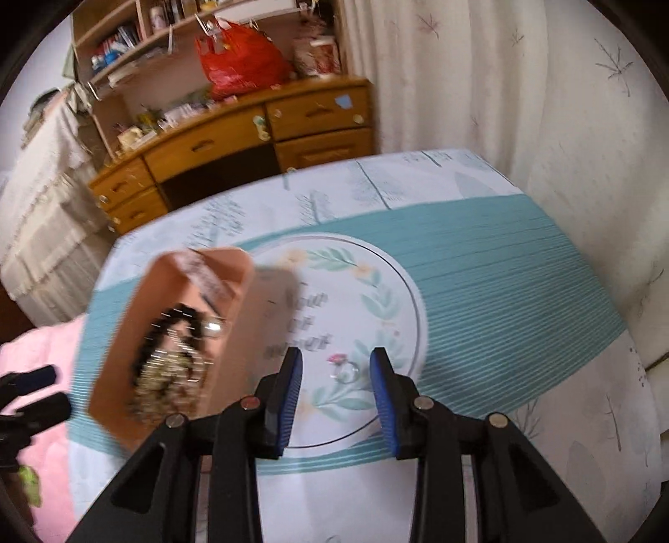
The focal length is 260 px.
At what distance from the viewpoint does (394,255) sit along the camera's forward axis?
230 millimetres

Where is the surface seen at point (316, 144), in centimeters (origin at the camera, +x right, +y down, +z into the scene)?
(-6.6, -49.6, 78.6)

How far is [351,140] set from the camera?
794mm

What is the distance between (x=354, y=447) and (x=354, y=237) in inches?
7.37

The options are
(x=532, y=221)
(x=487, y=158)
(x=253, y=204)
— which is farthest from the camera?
(x=487, y=158)

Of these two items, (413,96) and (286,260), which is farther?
(413,96)

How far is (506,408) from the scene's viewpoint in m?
0.134

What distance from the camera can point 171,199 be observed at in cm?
84.6

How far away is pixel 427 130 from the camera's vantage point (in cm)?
48.7

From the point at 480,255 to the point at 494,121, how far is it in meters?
0.292

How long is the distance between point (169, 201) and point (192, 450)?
1.079 m

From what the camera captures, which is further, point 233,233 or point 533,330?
point 233,233

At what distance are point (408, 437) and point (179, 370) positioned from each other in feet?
0.566

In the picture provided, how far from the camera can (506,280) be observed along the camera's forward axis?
19.6cm

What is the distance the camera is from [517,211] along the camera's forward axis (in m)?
0.251

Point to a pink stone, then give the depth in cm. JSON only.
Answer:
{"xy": [343, 367], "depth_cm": 17.3}

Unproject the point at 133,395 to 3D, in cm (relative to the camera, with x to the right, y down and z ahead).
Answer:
(-18.3, 9.8, 16.2)

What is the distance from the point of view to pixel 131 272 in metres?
0.277
